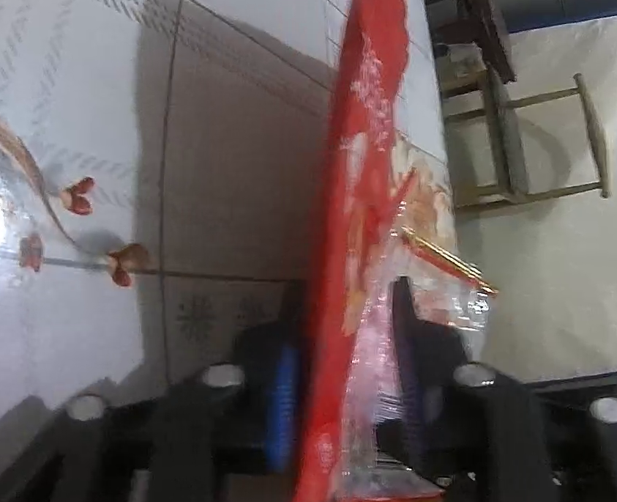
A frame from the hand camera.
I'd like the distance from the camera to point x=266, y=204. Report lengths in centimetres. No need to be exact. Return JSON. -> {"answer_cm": 17}
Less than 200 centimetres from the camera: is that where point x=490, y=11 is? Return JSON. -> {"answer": true}
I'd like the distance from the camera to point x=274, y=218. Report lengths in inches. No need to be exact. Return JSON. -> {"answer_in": 7}
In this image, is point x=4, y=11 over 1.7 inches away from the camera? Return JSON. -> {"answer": true}
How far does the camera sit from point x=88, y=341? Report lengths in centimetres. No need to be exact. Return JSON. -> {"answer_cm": 10}
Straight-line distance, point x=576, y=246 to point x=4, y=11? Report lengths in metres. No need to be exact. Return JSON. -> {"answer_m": 1.68}
